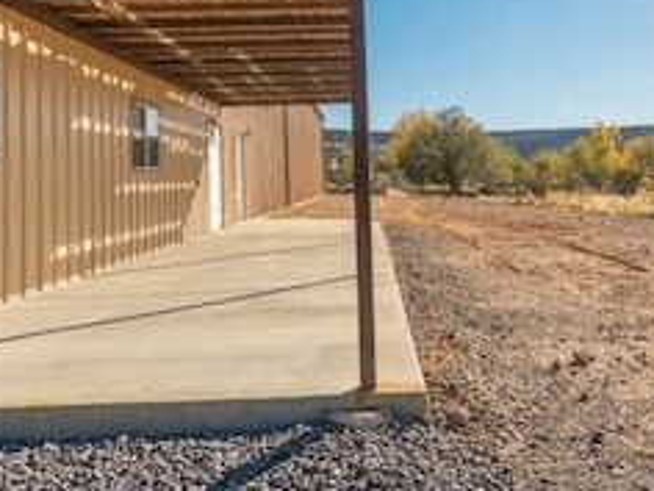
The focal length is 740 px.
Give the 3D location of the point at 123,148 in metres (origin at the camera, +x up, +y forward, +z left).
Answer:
(1.19, 9.04, 2.34)

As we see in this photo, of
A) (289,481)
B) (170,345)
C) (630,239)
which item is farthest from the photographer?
(630,239)

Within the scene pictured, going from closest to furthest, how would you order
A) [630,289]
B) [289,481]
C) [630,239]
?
1. [289,481]
2. [630,289]
3. [630,239]

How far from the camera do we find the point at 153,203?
1040 cm

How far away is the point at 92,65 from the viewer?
8080mm

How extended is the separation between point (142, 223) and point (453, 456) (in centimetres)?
731

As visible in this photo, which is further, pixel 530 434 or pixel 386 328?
pixel 386 328

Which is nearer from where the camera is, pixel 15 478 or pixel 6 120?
pixel 15 478

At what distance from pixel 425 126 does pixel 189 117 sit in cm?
2932

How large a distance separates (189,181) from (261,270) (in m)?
4.39

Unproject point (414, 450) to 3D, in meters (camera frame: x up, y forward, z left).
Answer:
(-0.87, 3.34, -0.40)

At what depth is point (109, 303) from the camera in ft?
21.3

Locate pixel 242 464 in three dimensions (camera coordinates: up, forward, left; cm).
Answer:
(-87, 325, 32)

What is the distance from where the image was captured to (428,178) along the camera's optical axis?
4008 cm

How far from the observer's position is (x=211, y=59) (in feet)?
31.5

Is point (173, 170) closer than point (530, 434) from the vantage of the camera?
No

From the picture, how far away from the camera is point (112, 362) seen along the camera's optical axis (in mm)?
4465

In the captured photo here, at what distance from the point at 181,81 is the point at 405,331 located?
7612mm

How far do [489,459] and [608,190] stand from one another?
4446cm

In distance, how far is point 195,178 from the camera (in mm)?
12671

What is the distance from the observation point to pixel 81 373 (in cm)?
423

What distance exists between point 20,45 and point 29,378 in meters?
3.48

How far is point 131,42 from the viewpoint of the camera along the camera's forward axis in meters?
8.45
